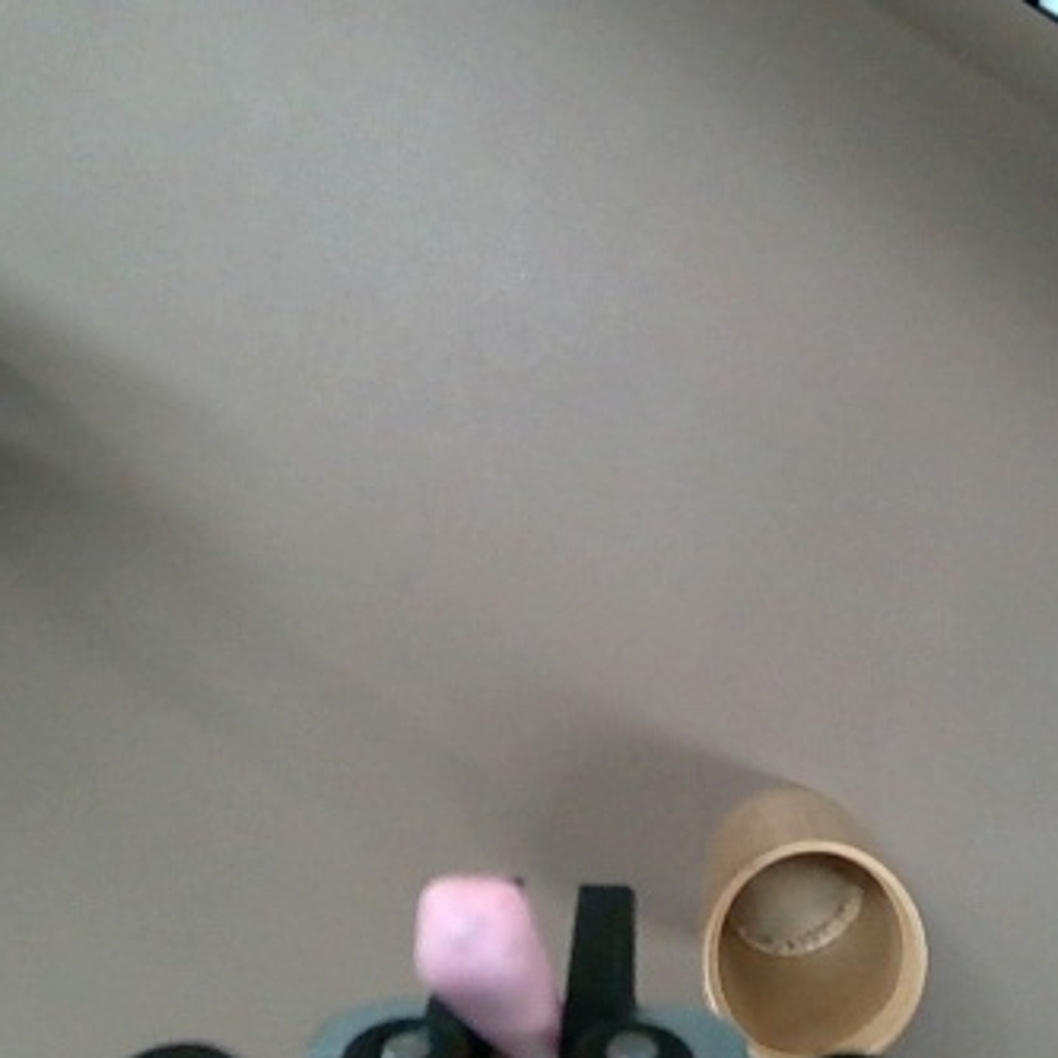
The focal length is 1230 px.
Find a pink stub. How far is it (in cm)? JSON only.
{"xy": [484, 970], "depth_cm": 12.2}
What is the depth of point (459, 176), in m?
0.58
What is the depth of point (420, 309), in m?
0.58
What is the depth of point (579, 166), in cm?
57.8
